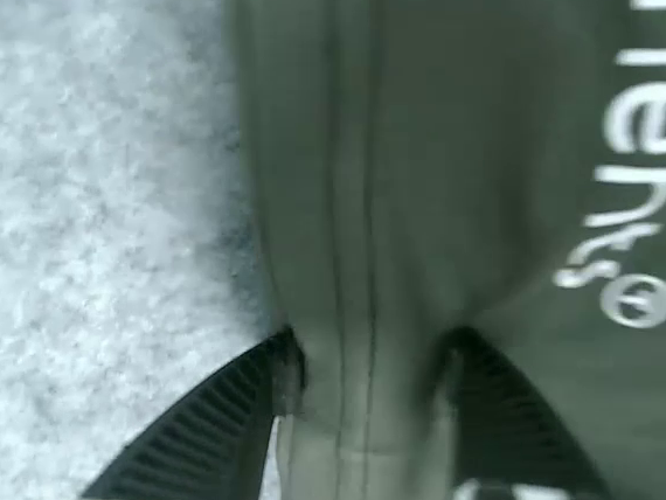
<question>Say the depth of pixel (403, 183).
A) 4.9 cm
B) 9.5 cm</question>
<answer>B</answer>
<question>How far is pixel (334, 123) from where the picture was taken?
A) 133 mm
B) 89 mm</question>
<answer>B</answer>
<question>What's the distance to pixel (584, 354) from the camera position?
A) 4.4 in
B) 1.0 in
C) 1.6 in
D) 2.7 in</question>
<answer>A</answer>
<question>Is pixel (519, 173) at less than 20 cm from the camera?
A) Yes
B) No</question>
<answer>A</answer>
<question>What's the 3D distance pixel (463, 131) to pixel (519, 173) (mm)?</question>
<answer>13 mm</answer>
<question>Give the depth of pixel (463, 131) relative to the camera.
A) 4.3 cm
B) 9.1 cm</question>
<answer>B</answer>
